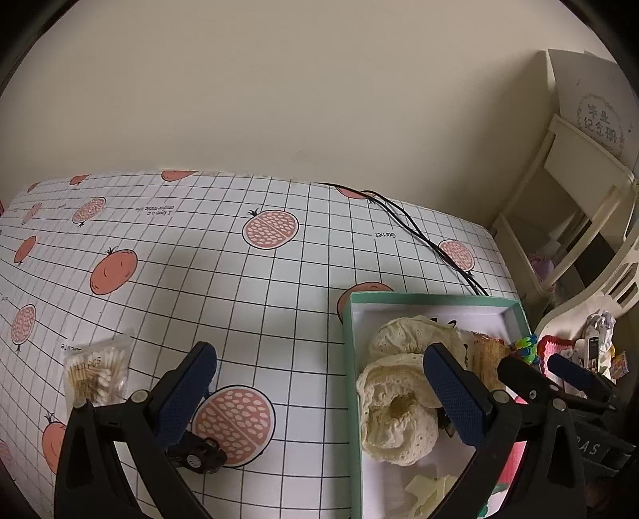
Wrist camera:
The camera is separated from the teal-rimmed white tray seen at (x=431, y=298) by 22.1 centimeters.
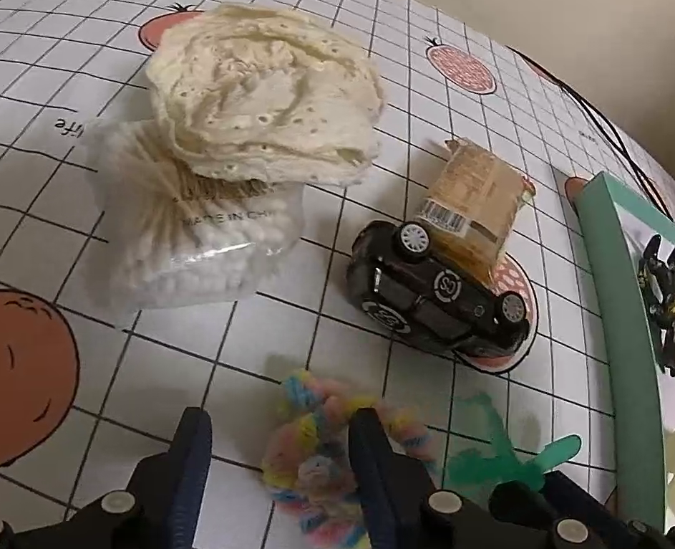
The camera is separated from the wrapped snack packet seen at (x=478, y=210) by 17.4 centimeters.
